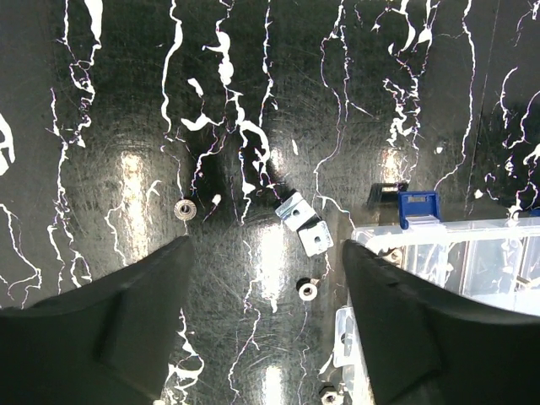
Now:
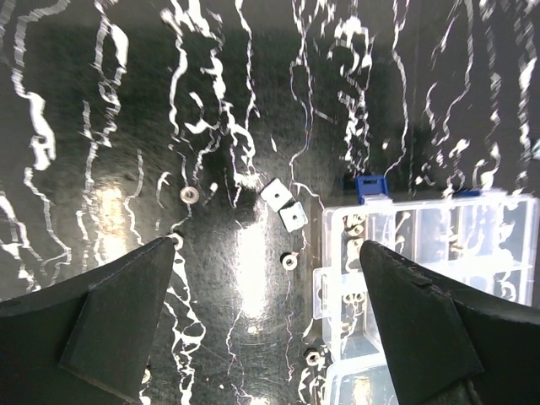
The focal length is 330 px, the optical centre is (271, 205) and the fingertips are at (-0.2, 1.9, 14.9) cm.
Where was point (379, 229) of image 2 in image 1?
[422, 254]
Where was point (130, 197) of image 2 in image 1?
[112, 209]
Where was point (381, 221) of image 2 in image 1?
[427, 246]
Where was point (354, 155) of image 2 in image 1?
[399, 161]
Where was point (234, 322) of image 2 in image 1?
[238, 356]
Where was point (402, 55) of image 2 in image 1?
[474, 27]
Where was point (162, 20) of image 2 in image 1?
out of view
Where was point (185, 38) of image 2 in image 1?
[181, 2]
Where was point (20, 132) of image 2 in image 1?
out of view
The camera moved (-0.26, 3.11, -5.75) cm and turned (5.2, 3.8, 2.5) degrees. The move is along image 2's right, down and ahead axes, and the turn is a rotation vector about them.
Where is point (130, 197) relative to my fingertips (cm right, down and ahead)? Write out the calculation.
Same point in image 1: (112, 209)
Lens distortion: small
Without the rotation = (112, 209) rotated by (-5.2, -3.8, -2.5) degrees = (84, 247)
Shift in y = 247 - 197 = 50 px
Pixels from centre = 247 - 205 = 42 px
Depth = (focal length × move down - pixels from centre × move ahead) / shift = (330 × 3.11 - 42 × (-5.75)) / 50 = (1026.3 - (-241.5)) / 50 = 1267.8 / 50 = 25.4 cm
Right of the camera = (x - centre x) × depth / focal length = (130 - 271) × 25.4 / 330 = -10.9 cm
Down from the camera = (y - centre y) × depth / focal length = (197 - 205) × 25.4 / 330 = -0.6 cm
Offset = (right, down, depth) - fingertips = (-10.9, -0.6, 25.4) - (-0.2, 1.9, 14.9) = (-10.7, -2.5, 10.5) cm
Is that point where the fingertips would close? no
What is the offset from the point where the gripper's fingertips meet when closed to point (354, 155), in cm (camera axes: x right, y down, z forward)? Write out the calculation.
Same point in image 1: (399, 161)
Lens distortion: small
Without the rotation = (399, 161) rotated by (-5.2, -3.8, -2.5) degrees = (372, 187)
Shift in y = 187 - 155 = 32 px
Pixels from centre = 187 - 205 = -18 px
Depth = (focal length × move down - pixels from centre × move ahead) / shift = (330 × 3.11 - (-18) × (-5.75)) / 32 = (1026.3 - 103.5) / 32 = 922.8 / 32 = 28.8 cm
Right of the camera = (x - centre x) × depth / focal length = (354 - 271) × 28.8 / 330 = 7.2 cm
Down from the camera = (y - centre y) × depth / focal length = (155 - 205) × 28.8 / 330 = -4.4 cm
Offset = (right, down, depth) - fingertips = (7.2, -4.4, 28.8) - (-0.2, 1.9, 14.9) = (7.4, -6.3, 13.9) cm
Is that point where the fingertips would close? no
